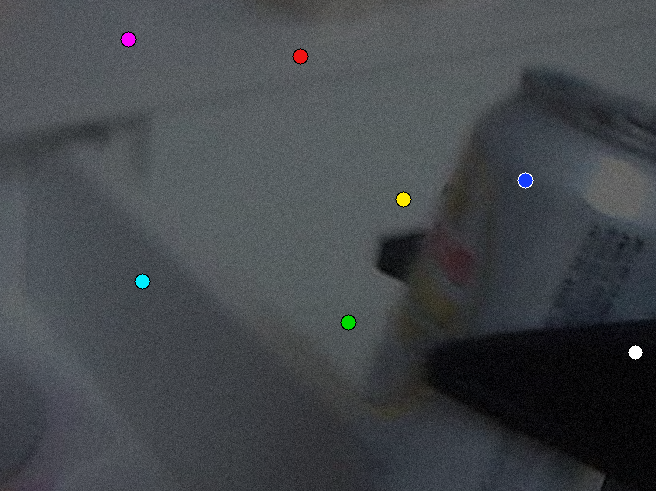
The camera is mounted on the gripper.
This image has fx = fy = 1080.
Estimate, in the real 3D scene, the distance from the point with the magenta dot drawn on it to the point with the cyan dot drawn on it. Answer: ~13.4 centimetres
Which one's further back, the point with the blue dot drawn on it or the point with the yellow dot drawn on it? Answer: the point with the yellow dot drawn on it
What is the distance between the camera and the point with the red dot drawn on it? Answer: ~58.0 centimetres
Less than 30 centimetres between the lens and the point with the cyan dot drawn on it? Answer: no
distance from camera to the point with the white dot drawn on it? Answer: ~24.6 centimetres
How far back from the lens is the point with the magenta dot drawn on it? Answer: ~56.0 centimetres
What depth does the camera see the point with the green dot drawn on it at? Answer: ~73.9 centimetres
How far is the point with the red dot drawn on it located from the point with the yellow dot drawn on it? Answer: ~15.4 centimetres
